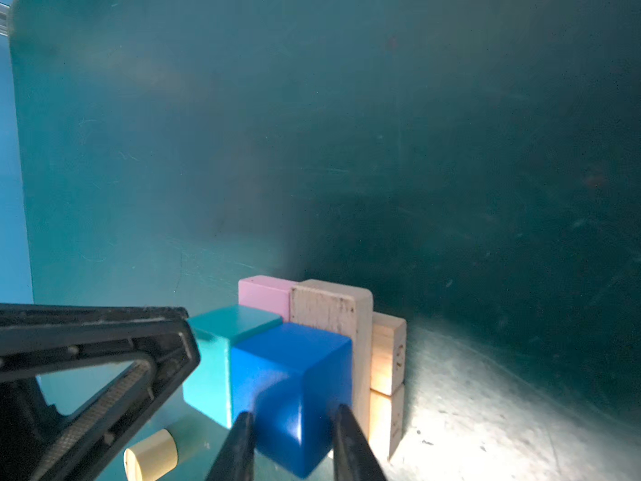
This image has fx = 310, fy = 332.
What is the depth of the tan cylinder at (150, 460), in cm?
23.2
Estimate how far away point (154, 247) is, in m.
0.24
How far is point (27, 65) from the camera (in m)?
0.44
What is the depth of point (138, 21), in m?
0.23
